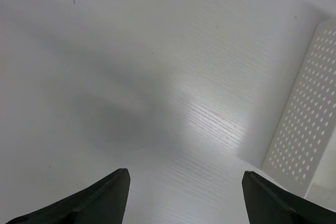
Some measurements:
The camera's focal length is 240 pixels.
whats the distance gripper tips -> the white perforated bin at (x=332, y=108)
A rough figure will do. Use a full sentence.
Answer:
The white perforated bin at (x=332, y=108) sits 17 centimeters from the gripper's fingertips.
